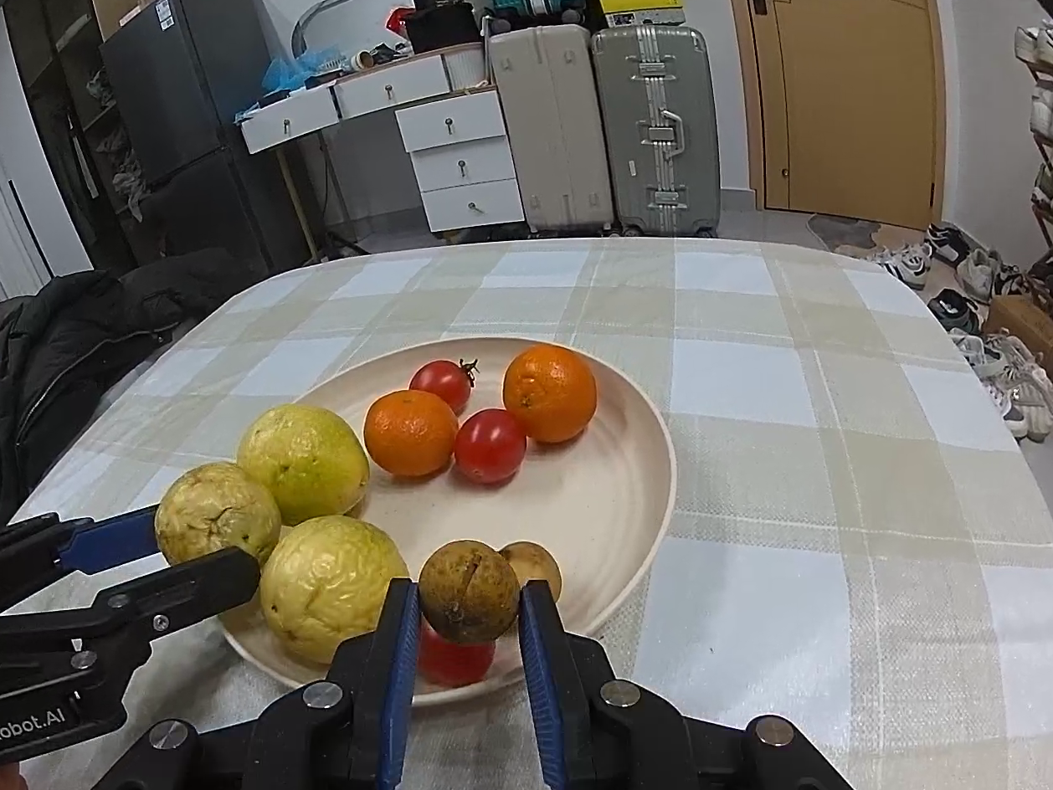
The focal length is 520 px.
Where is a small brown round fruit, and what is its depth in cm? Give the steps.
Pixel: (469, 587)
Opposite edges: (469, 541), (469, 643)
Size in the image = 643 - 541 = 102 px
True size ≈ 2.4 cm
Distance = focal length · true size / size in the image = 520 · 2.4 / 102 = 12.2 cm
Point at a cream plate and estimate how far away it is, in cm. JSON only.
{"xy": [594, 500], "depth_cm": 20.1}
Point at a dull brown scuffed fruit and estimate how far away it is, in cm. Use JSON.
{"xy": [213, 507], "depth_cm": 16.1}
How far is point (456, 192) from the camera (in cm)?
162.2
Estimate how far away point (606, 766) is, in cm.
6.5
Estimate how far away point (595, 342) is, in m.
0.29
